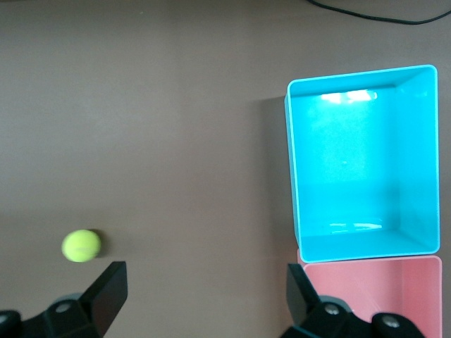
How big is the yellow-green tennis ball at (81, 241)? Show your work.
Actual span: about 6.4 cm
Edges: (81, 229), (81, 261)
Span in pixels = 261 - 229 = 32 px
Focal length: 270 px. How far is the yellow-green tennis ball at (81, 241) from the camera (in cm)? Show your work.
Distance = focal length * actual span / span in pixels = 270 * 6.4 / 32 = 54.0 cm
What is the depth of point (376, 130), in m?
0.537
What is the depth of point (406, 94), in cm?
49.9
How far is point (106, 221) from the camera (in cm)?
59.3
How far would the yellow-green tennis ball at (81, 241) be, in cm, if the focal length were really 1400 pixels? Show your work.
Distance = focal length * actual span / span in pixels = 1400 * 6.4 / 32 = 280.0 cm
